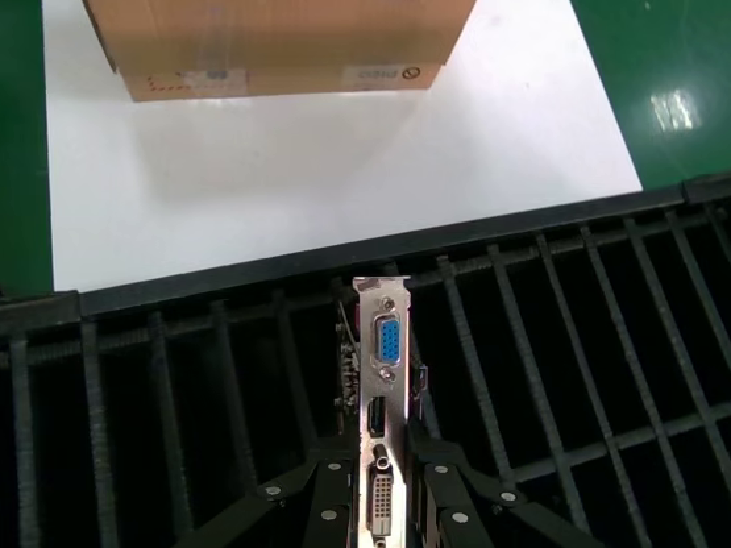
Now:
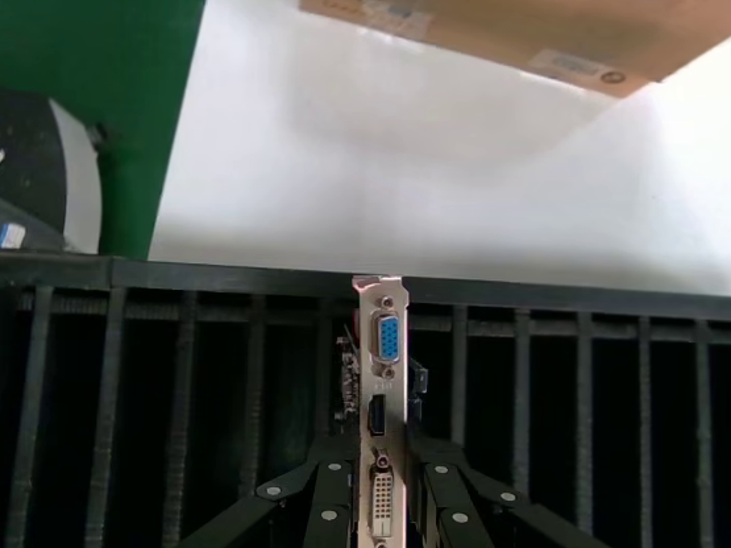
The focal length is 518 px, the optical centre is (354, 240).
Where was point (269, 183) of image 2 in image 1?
[151, 253]
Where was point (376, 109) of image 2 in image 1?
[227, 161]
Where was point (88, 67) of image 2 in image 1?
out of view
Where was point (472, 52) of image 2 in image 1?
[292, 90]
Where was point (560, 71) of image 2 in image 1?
[369, 82]
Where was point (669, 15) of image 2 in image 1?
[418, 8]
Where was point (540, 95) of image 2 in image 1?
[362, 106]
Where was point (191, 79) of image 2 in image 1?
[52, 188]
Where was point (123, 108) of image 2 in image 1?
[14, 264]
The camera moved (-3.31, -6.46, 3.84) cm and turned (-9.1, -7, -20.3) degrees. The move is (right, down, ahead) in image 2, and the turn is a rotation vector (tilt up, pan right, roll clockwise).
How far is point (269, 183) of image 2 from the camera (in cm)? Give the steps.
Same point in image 1: (151, 253)
Lens distortion: small
Corrected for the turn = (151, 253) rotated by (9.1, 7, 20.3) degrees = (239, 114)
Shift in y = 114 - 183 = -69 px
Pixels from centre = 114 - 240 = -126 px
Depth = (focal length · move down - pixels from centre · move ahead) / shift = (518 · (-6.46) - (-126) · 3.84) / (-69) = (-3346.28 - (-483.84)) / (-69) = -2862.44 / (-69) = 41.5 cm
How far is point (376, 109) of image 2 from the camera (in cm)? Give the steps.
Same point in image 1: (227, 161)
Lens distortion: small
Corrected for the turn = (227, 161) rotated by (9.1, 7, 20.3) degrees = (338, 48)
Shift in y = 48 - 109 = -61 px
Pixels from centre = 48 - 240 = -192 px
Depth = (focal length · move down - pixels from centre · move ahead) / shift = (518 · (-6.46) - (-192) · 3.84) / (-61) = (-3346.28 - (-737.28)) / (-61) = -2609 / (-61) = 42.8 cm
